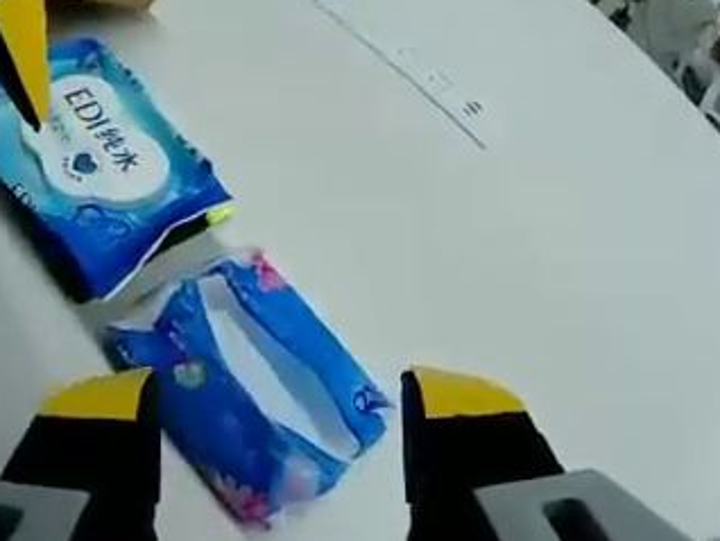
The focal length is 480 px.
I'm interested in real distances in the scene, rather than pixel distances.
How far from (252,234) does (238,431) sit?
14.0cm

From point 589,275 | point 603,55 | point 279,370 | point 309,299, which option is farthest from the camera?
point 603,55

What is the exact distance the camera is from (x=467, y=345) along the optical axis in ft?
1.061

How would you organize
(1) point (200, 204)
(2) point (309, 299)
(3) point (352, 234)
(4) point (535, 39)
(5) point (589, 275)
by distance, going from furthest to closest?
1. (4) point (535, 39)
2. (5) point (589, 275)
3. (3) point (352, 234)
4. (2) point (309, 299)
5. (1) point (200, 204)

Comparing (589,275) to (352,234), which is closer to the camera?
(352,234)

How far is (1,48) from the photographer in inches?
4.05

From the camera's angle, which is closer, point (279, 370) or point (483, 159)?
point (279, 370)

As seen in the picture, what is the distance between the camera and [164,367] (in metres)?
0.208

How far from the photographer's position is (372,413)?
23.1 cm

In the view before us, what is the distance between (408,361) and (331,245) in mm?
92

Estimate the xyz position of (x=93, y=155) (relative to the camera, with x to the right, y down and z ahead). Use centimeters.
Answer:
(-15.2, -6.2, 23.8)

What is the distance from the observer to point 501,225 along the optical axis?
1.257 ft

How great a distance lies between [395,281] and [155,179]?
0.168 meters

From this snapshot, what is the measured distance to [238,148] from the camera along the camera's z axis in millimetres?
324

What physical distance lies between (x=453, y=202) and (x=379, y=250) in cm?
8.6

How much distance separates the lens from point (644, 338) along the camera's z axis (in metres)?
0.393

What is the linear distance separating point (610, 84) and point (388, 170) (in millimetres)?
453

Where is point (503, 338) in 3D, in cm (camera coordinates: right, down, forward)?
(10.5, 5.2, 33.7)

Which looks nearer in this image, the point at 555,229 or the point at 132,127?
the point at 132,127

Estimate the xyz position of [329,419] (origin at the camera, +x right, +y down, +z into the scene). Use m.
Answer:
(-0.012, 0.069, 0.212)

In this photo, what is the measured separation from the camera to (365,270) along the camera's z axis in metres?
0.319

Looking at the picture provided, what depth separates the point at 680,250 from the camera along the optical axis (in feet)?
1.573

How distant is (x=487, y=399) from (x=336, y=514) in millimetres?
191
